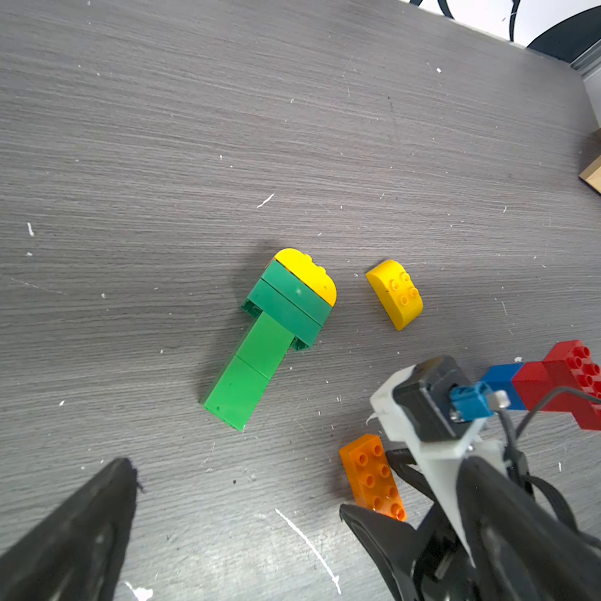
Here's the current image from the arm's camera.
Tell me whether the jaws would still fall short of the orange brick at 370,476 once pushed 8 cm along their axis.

Yes.

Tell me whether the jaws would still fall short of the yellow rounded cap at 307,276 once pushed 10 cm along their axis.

Yes.

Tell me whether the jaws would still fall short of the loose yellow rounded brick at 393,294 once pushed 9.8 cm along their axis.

Yes.

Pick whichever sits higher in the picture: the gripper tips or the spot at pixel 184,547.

The gripper tips.

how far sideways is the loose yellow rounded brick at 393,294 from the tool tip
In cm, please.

Right by 9.9 cm.

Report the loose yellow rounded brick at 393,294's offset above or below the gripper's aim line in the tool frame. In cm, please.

Down by 6.2 cm.

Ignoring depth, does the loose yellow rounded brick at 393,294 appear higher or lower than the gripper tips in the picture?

Higher.

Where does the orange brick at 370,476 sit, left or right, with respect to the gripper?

Right.

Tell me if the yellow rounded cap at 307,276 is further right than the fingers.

Yes.

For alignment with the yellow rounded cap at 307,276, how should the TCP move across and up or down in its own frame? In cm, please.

Right by 1.4 cm and down by 3.0 cm.

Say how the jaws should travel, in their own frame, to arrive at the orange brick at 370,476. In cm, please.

Right by 6.3 cm, down by 15.5 cm and forward by 11.2 cm.

